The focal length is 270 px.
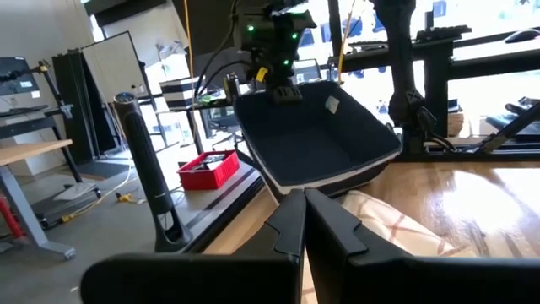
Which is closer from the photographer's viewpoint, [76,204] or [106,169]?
[76,204]

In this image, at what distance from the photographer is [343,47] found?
1105 mm

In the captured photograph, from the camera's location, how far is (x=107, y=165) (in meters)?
4.213

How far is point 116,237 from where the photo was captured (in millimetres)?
2224

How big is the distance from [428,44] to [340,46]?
342mm

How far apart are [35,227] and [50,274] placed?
0.522 metres

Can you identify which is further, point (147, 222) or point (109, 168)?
point (109, 168)

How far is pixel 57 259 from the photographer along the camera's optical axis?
81.27 inches

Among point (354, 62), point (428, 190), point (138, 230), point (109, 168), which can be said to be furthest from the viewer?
point (109, 168)

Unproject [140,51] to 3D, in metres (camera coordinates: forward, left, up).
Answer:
(3.768, 1.835, 1.440)

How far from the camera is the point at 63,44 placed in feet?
13.832

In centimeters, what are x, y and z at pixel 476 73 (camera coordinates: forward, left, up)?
(90.7, -68.5, 27.2)

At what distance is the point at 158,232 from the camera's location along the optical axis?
1.934 metres

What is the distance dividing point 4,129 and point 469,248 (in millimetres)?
3391

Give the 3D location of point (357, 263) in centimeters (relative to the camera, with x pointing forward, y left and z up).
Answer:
(5.5, -1.7, -2.2)

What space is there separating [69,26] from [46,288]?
4008mm

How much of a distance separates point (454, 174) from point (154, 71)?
12.982 feet

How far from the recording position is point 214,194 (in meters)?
2.675

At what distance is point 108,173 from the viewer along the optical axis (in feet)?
12.535

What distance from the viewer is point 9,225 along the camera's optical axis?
2.470 m

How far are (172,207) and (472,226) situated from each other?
181.5 cm

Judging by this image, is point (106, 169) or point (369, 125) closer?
point (369, 125)

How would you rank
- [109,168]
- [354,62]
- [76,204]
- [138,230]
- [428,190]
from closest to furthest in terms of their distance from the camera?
[428,190] < [354,62] < [138,230] < [76,204] < [109,168]
